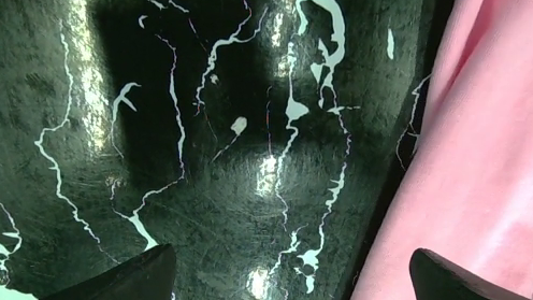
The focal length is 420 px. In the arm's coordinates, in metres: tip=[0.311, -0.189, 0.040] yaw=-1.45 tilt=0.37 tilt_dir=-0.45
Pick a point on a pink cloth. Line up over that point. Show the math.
Pink cloth: pixel (519, 187)
Where the gripper would land: (279, 214)
Gap right in the picture ≈ 0.103 m
Gap up in the picture ≈ 0.008 m
Picture right, in the arm's axes = (cos(yaw), sin(yaw)) = (cos(-1.45), sin(-1.45)) = (0.121, -0.993)
Picture up, in the arm's axes = (-sin(yaw), cos(yaw)) = (0.993, 0.121)
Move = gap right * picture right + gap up * picture up = 0.103 * (0.121, -0.993) + 0.008 * (0.993, 0.121) = (0.020, -0.101) m
Target = tip + move = (0.311, -0.189) + (0.020, -0.101) = (0.331, -0.290) m
Length of the move = sqrt(0.020^2 + (-0.101)^2) = 0.103 m
Lined up before moving (within 0.02 m)? 0.103 >= 0.02, so no
